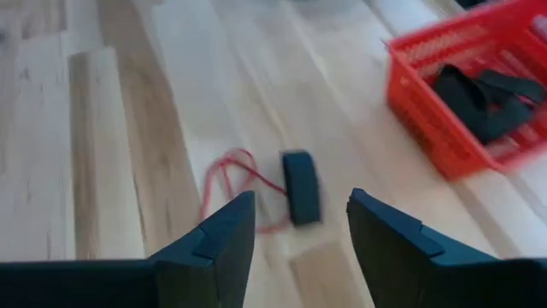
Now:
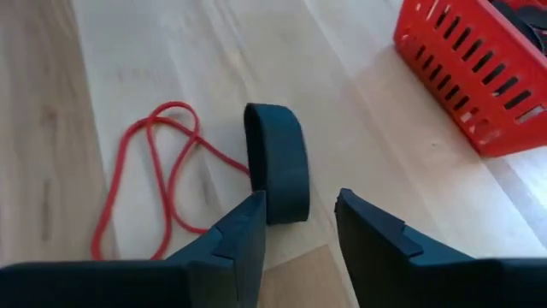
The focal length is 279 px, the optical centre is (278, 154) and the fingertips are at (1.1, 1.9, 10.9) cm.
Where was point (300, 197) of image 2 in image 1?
[315, 207]
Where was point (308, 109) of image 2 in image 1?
[323, 149]
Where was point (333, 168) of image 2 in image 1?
[340, 187]
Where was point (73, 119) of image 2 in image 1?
[178, 161]
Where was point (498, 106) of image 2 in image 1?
[450, 151]
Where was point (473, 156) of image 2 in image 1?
[441, 181]
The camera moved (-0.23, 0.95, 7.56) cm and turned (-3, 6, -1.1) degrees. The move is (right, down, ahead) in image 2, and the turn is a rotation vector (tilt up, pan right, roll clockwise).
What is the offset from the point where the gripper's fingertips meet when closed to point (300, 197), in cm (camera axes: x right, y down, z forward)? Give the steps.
In image 1: (315, 207)
Lens distortion: small, but the shift is too small to rely on once the turn is undone
Estimated depth ≈ 11.1 cm
Right of the camera = (x − centre x) × depth ÷ focal length = (300 − 278) × 11.1 ÷ 279 = 0.9 cm
Down from the camera = (y − centre y) × depth ÷ focal length = (197 − 154) × 11.1 ÷ 279 = 1.7 cm
From the fingertips = (right, down, depth) − fingertips = (0.9, 1.7, 11.1) − (1.1, 1.9, 10.9) = (-0.2, -0.2, 0.2) cm
Between the fingers? yes
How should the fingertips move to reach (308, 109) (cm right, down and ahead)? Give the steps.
In image 1: (323, 149)
Lens distortion: small
With the camera's turn undone = (323, 149) rotated by (3, -6, 1.1) degrees = (294, 135)
Parallax in y = 135 − 109 = 26 px
Pixels from centre = 135 − 154 = -19 px
Depth = (focal length × move down − pixels from centre × move ahead) ÷ parallax = (279 × 0.95 − (-19) × 7.56) ÷ 26 = (265.05 − (-143.64)) ÷ 26 = 408.69 ÷ 26 = 15.7 cm
Right of the camera = (x − centre x) × depth ÷ focal length = (308 − 278) × 15.7 ÷ 279 = 1.7 cm
Down from the camera = (y − centre y) × depth ÷ focal length = (109 − 154) × 15.7 ÷ 279 = -2.5 cm
From the fingertips = (right, down, depth) − fingertips = (1.7, -2.5, 15.7) − (1.1, 1.9, 10.9) = (0.6, -4.4, 4.8) cm
Between the fingers? no
